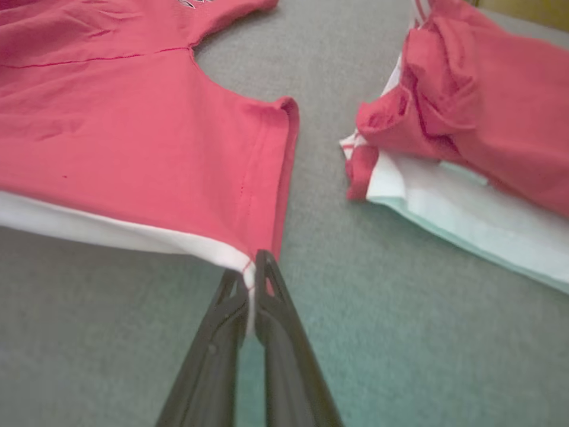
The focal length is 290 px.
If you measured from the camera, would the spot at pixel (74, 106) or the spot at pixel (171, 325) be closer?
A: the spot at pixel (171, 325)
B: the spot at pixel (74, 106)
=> A
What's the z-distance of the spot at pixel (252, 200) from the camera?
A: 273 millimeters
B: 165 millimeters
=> B
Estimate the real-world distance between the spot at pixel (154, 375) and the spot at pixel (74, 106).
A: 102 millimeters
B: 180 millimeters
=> B
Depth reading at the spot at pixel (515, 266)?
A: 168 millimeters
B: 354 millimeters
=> A
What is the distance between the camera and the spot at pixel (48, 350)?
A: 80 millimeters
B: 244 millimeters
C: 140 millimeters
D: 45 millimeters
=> C
